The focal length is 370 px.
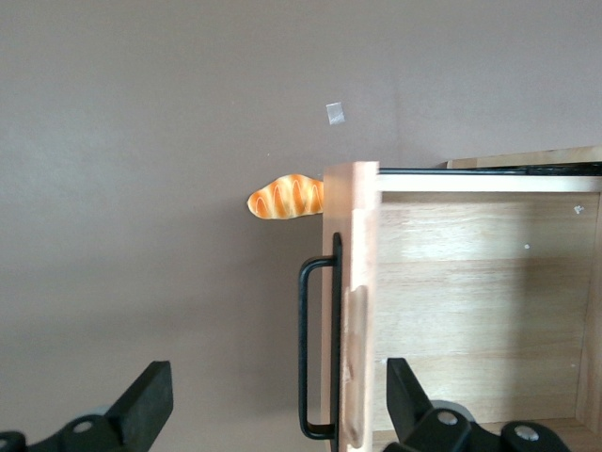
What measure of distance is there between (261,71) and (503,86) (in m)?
0.376

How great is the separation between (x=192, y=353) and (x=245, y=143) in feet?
1.101

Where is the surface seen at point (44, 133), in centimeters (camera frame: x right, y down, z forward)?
(-36.1, -13.7, 50.5)

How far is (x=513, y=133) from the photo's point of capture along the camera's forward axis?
578 millimetres

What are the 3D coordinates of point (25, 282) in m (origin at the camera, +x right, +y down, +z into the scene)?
(-0.407, 0.074, 0.531)

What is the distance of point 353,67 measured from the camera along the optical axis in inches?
21.15

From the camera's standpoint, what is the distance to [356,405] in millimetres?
284

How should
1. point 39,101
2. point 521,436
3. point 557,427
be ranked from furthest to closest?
point 39,101 > point 557,427 > point 521,436

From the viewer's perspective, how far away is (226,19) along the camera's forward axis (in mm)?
509

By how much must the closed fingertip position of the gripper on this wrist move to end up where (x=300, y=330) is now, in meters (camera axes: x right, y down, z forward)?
(0.009, 0.031, 0.148)

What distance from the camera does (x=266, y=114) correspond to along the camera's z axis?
53.3 centimetres

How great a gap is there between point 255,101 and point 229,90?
40 mm

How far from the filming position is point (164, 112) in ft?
1.699

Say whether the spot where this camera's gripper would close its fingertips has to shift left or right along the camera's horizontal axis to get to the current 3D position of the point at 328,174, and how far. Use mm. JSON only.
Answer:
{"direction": "right", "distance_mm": 36}

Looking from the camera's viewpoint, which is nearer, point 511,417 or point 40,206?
point 511,417

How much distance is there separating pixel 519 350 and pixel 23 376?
2.245 feet

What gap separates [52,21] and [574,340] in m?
0.757

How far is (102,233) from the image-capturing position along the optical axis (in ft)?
1.747

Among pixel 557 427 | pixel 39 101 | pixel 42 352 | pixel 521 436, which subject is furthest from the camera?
pixel 42 352

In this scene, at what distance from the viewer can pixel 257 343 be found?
58.1 centimetres

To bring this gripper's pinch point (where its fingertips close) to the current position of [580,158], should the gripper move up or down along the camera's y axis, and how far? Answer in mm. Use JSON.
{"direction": "up", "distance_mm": 119}

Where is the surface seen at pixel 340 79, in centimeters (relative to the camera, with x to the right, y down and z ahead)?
(5.5, -22.5, 53.8)

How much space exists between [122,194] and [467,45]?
1.842ft

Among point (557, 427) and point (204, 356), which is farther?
point (204, 356)

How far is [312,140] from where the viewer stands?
546mm

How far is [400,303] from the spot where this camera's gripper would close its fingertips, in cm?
24.0

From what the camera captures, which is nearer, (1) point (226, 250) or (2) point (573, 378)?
(2) point (573, 378)
